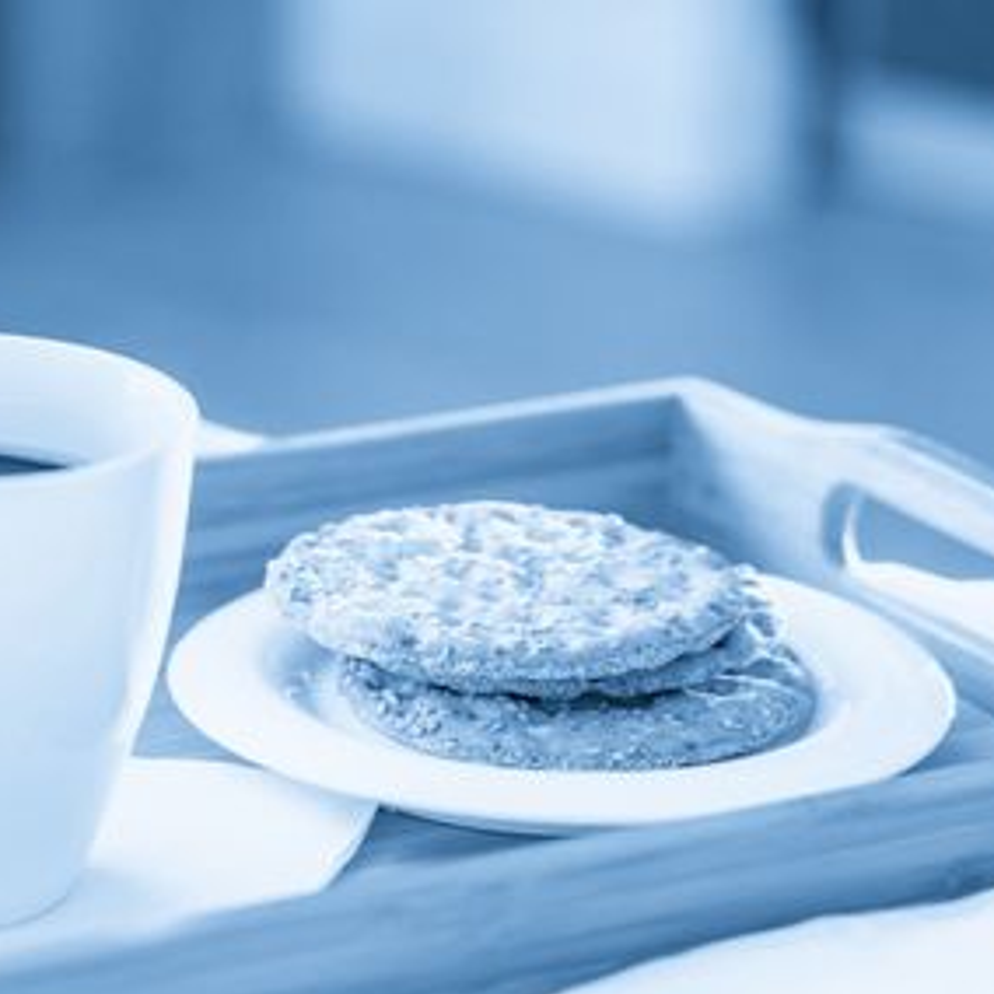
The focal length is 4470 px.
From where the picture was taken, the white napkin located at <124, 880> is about 80.7 centimetres away.
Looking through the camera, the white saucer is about 83.4 centimetres away.
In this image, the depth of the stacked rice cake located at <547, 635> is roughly 84.5 centimetres.
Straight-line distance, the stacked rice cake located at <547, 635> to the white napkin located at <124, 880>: 9.8 centimetres.
